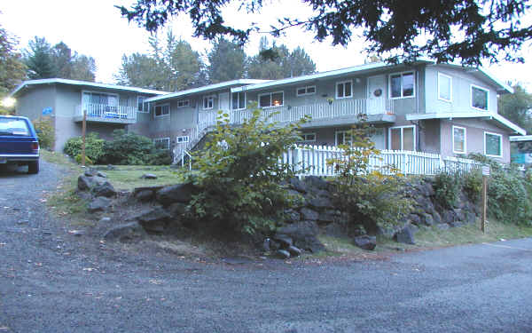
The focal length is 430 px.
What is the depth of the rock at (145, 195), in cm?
862.5
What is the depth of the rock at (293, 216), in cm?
968.4
